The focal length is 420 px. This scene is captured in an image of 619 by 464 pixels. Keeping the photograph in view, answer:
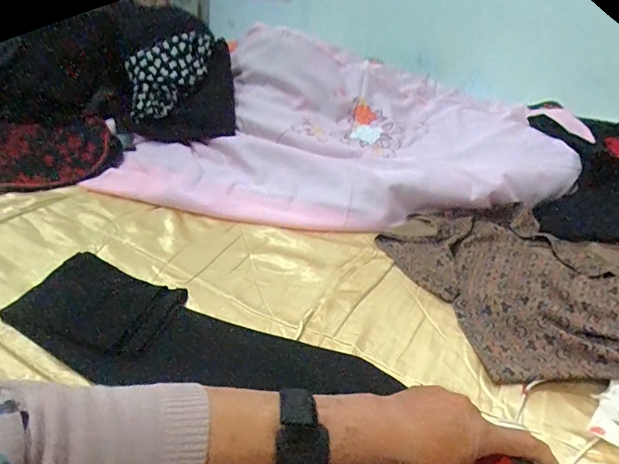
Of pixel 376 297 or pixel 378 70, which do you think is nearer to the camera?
pixel 376 297

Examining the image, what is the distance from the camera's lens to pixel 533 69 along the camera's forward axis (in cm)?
170.6

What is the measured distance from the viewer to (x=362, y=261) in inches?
28.28

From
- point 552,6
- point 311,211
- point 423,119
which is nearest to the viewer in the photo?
point 311,211

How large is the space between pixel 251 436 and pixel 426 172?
685mm

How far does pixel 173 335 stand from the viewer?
0.559 meters

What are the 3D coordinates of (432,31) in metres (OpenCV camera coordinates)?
(0.513, -0.838, 1.755)

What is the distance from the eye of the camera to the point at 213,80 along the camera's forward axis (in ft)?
4.012

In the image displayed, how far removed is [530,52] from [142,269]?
1.751m

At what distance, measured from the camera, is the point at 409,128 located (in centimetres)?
110.0

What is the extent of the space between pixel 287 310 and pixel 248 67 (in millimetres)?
763

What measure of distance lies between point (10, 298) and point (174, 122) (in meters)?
0.744

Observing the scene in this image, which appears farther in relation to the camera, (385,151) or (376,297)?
(385,151)

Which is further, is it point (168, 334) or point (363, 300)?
point (363, 300)

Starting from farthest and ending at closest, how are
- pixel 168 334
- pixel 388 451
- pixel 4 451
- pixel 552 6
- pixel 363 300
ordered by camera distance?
pixel 552 6 > pixel 363 300 > pixel 168 334 > pixel 388 451 > pixel 4 451

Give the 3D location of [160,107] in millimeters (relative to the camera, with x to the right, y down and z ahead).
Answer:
(-380, -317, 1073)

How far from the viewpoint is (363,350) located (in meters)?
0.540

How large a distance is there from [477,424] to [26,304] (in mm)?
545

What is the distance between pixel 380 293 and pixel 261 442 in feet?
1.304

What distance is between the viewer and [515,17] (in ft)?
5.515

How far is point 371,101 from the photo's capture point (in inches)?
44.02

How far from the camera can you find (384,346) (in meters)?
0.555

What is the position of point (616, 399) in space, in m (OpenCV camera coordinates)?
(0.348, 0.190, 0.476)
